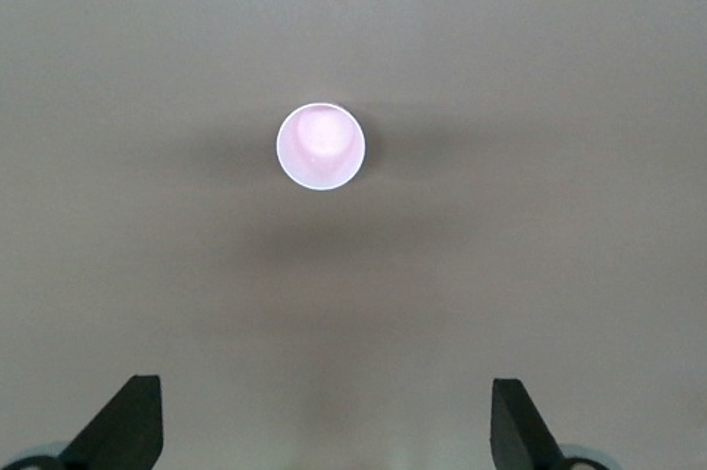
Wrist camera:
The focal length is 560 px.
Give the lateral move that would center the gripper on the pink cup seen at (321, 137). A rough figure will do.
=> 0.03 m left, more or less.
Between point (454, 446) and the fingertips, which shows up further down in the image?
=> Point (454, 446) is further down in the image.
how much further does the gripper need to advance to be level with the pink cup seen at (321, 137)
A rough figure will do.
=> The pink cup seen at (321, 137) is 0.39 m ahead.
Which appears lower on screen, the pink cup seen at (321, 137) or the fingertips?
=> The fingertips are lower in the 2D image.
